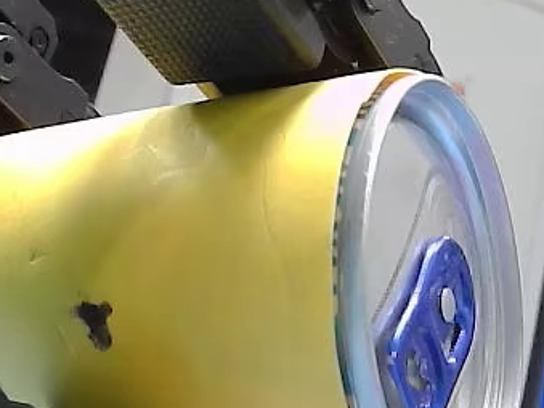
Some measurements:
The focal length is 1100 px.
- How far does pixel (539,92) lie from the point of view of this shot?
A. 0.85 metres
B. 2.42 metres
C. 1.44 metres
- B
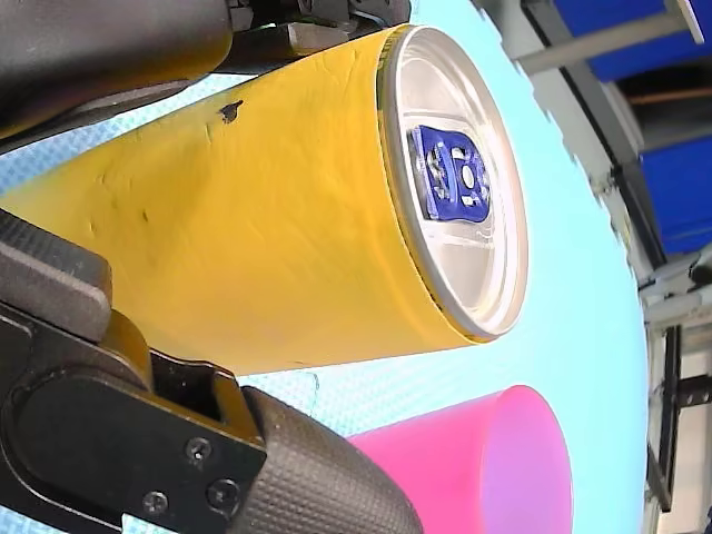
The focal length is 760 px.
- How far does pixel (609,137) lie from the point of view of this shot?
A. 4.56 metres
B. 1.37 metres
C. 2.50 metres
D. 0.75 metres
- C
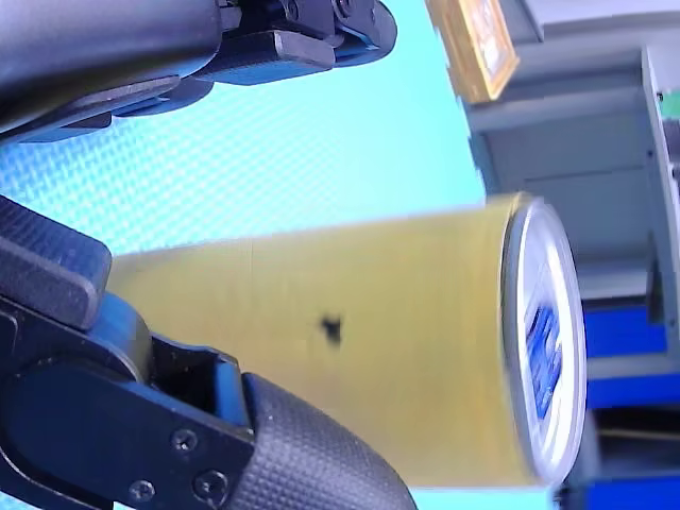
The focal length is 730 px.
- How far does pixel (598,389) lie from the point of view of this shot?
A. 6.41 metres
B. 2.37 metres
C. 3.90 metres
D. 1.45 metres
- B
